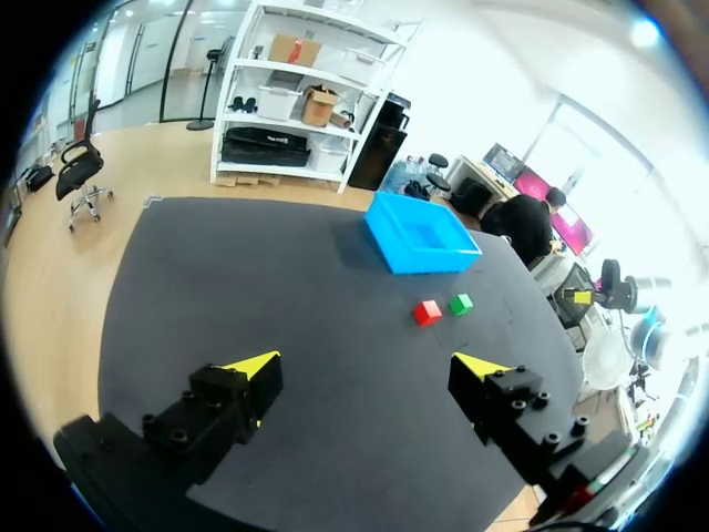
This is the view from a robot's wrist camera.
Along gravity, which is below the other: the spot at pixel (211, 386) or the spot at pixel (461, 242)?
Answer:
The spot at pixel (461, 242)
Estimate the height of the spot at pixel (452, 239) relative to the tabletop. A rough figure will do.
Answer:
4 cm
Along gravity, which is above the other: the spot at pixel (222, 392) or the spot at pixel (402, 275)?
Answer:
The spot at pixel (222, 392)
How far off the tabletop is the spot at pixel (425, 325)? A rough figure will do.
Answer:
0 cm
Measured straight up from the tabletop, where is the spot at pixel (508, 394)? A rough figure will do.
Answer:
21 cm
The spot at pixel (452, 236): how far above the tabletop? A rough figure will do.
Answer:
4 cm
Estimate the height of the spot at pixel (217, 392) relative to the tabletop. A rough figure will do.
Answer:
17 cm
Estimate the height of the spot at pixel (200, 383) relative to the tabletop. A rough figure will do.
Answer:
17 cm
